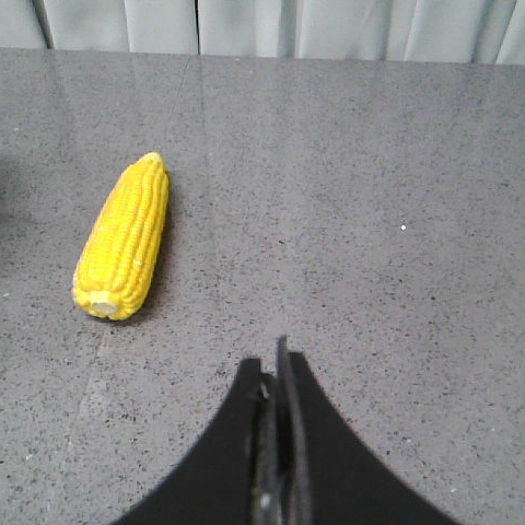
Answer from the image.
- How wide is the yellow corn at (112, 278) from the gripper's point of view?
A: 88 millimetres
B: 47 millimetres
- B
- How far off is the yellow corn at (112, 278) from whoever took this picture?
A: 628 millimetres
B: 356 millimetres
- B
